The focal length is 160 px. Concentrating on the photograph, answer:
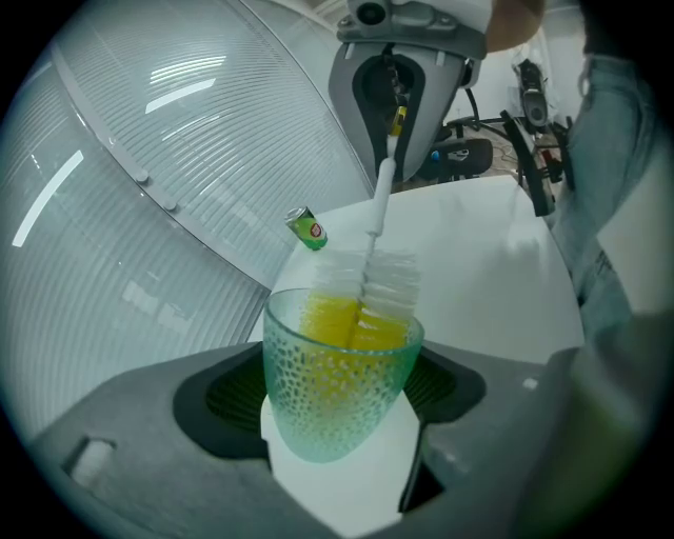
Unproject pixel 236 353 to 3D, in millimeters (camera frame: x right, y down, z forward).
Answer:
(-54, 47, 70)

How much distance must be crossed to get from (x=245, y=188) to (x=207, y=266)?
26.3 centimetres

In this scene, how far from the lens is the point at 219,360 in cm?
5.8

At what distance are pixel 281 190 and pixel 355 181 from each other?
2.308ft

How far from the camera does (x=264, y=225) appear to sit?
48.9 centimetres

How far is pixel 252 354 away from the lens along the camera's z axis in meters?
0.07

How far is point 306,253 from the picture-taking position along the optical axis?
0.46 metres

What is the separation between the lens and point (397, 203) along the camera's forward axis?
368 millimetres

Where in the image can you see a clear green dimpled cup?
[339,377]

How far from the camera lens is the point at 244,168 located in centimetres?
41.6

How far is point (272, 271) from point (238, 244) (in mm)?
140

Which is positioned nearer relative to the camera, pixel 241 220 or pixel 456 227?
pixel 456 227

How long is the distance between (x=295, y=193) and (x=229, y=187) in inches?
10.65

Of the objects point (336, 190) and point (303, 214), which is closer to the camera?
point (303, 214)

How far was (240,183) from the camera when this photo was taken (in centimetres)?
40.9

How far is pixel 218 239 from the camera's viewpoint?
342 millimetres

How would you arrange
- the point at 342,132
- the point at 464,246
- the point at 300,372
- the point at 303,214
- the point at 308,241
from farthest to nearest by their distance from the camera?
the point at 342,132 > the point at 308,241 > the point at 303,214 > the point at 464,246 > the point at 300,372

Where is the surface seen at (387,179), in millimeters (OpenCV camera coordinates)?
(31, -55, 91)
